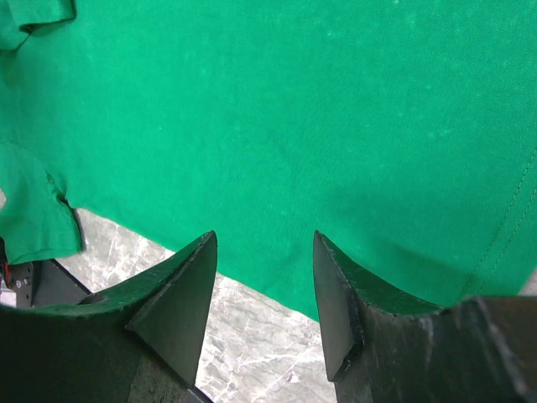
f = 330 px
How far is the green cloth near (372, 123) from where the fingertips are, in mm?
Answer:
My estimate: 87 millimeters.
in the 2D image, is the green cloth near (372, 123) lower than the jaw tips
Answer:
No.
